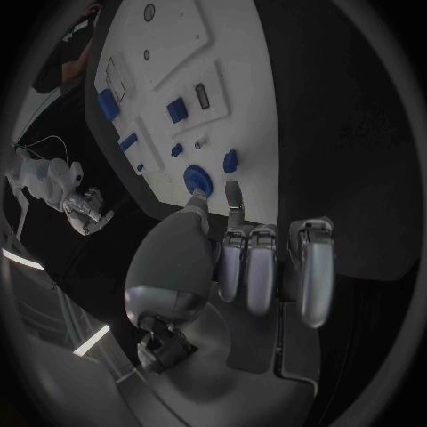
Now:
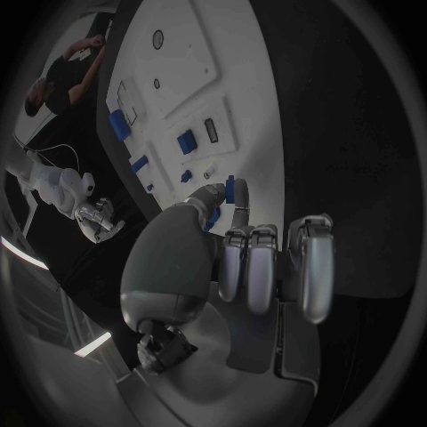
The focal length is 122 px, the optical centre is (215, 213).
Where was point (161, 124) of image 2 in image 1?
[150, 96]
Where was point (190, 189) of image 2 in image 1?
[182, 164]
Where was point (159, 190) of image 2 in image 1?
[149, 170]
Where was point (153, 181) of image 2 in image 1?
[143, 161]
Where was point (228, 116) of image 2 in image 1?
[219, 79]
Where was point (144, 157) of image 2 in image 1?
[133, 134]
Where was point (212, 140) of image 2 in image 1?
[203, 107]
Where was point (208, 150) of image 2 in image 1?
[199, 118]
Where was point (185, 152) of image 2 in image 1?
[175, 121]
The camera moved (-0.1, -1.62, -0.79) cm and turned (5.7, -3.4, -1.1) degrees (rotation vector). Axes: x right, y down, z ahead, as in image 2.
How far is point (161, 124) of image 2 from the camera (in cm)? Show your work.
In image 1: (150, 96)
Lens distortion: too large to triangulate
Depth by eye ≈ 17.5 cm
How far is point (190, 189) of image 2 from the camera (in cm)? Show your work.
In image 1: (182, 164)
Lens distortion: too large to triangulate
Depth by eye ≈ 24.8 cm
